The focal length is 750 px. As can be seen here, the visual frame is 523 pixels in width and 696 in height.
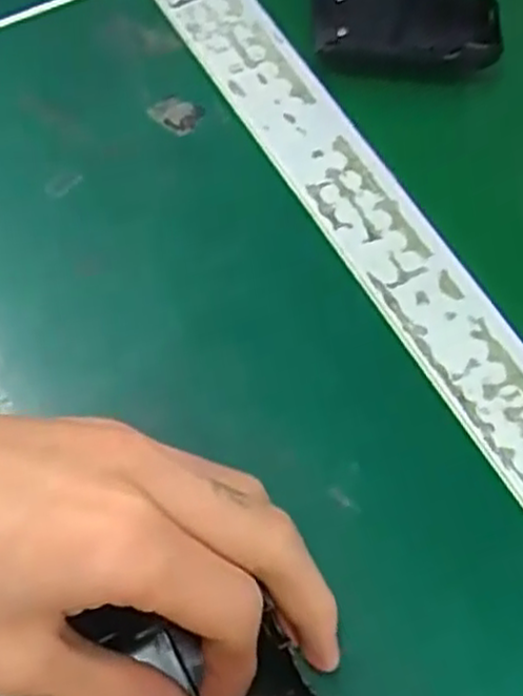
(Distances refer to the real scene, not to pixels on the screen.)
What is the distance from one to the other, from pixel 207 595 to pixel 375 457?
10.3 cm

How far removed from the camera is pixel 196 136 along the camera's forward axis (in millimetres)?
320

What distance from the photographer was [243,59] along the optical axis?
0.343 metres

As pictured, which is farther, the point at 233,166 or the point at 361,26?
the point at 361,26

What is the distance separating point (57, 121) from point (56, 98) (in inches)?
0.44

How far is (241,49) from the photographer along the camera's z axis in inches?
13.59

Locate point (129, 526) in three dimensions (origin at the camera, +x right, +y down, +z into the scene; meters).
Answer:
(-0.030, 0.041, 0.170)

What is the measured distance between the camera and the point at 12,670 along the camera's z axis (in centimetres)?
18.1

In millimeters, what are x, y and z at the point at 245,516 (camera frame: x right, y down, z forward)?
(-4, 46, 201)

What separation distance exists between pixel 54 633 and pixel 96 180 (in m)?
0.187

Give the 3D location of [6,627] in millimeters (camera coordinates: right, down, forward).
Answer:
(-61, 67, 174)

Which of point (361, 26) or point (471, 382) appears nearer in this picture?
point (471, 382)

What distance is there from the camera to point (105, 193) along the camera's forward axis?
303 mm

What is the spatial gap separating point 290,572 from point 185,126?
19.7 centimetres

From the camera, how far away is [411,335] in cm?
29.2

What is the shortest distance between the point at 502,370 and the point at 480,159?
0.528 meters

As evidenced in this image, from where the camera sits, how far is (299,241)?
1.014ft

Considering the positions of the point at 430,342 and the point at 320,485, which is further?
the point at 430,342

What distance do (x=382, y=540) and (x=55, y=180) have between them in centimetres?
18.6

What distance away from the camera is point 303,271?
30.4 cm

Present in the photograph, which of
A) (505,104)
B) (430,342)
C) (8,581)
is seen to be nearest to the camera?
(8,581)

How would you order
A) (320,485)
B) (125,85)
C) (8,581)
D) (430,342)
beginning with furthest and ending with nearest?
1. (125,85)
2. (430,342)
3. (320,485)
4. (8,581)

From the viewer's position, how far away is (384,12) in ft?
1.153
